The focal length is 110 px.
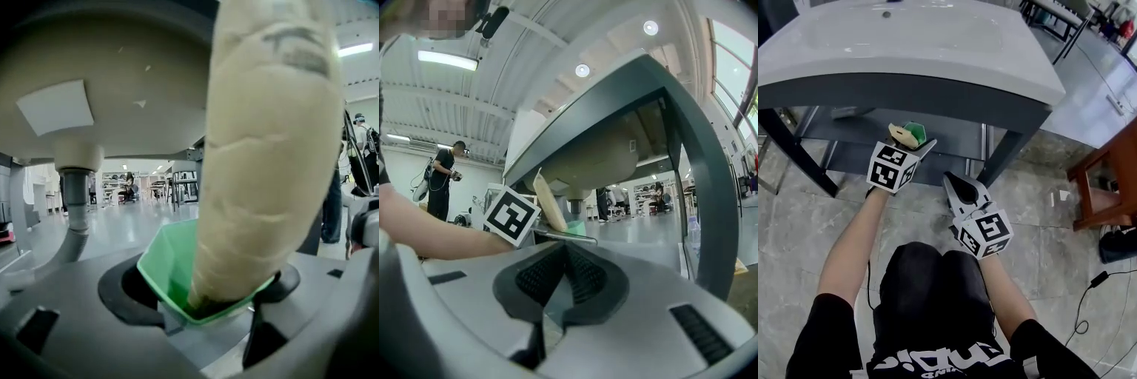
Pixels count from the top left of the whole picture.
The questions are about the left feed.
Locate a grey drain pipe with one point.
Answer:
(76,208)

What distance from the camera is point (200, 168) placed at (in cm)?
44.4

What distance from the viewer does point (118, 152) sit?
18.3cm

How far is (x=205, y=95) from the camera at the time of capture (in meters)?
0.110

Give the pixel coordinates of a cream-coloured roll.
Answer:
(262, 163)

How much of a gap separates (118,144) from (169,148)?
0.313 ft

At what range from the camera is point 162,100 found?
10.5 cm

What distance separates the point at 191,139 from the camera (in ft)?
0.679

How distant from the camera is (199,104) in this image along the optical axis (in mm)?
121

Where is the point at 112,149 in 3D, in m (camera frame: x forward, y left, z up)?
(0.165, 0.129, 0.066)

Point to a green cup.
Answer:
(165, 267)

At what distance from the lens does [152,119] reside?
5.03 inches

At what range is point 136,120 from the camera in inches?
4.82

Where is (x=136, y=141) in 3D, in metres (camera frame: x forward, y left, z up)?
(0.167, 0.087, 0.076)

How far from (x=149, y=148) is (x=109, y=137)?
0.256 feet
